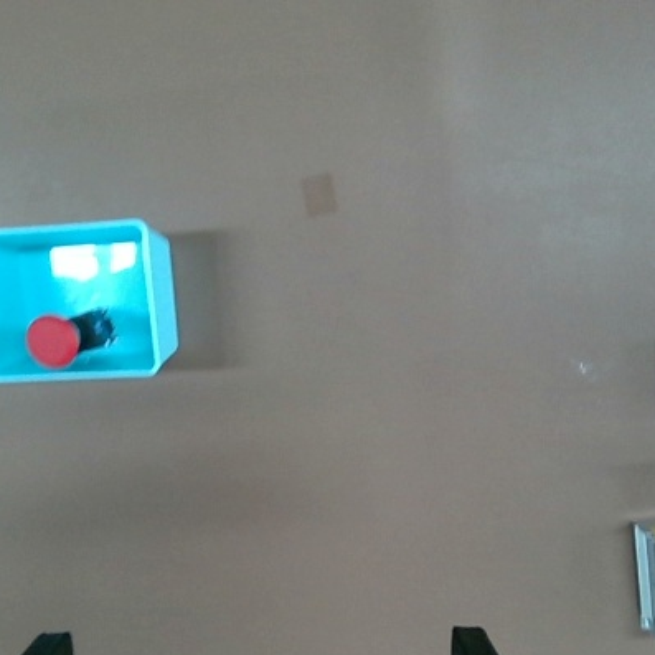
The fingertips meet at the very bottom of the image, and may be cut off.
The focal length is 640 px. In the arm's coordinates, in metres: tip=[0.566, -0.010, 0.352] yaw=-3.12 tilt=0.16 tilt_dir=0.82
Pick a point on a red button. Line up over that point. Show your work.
Red button: at (55, 339)
Going straight down, the gripper lands at: (345, 387)
Error right in the image: about -0.199 m
Error up in the image: about 0.051 m
Image right, in the arm's axes = (cos(yaw), sin(yaw)) = (cos(-3.12), sin(-3.12)) = (-1.000, -0.022)
Image up, in the arm's axes = (-sin(yaw), cos(yaw)) = (0.022, -1.000)
Move = error right * image right + error up * image up = -0.199 * (-1.000, -0.022) + 0.051 * (0.022, -1.000) = (0.200, -0.047) m
Target = tip + move = (0.566, -0.010) + (0.200, -0.047) = (0.766, -0.057) m
Length of the move = sqrt(0.200^2 + (-0.047)^2) = 0.205 m
Lined up before moving (within 0.02 m)? 0.205 >= 0.02, so no
